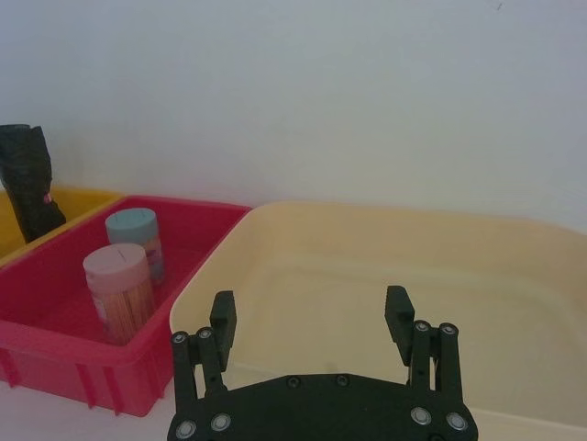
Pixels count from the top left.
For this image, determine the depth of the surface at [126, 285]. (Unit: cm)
Estimated at 29.1 centimeters.
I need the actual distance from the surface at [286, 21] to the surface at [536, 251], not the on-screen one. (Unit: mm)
About 351 millimeters.
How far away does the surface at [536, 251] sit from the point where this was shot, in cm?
The camera is 37.9 centimeters from the surface at [536, 251].
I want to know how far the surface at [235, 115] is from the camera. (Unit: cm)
The camera is 41.2 centimeters from the surface at [235, 115].
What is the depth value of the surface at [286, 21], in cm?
The surface at [286, 21] sits about 35.6 centimeters away.
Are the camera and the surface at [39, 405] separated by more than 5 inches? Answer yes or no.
Yes
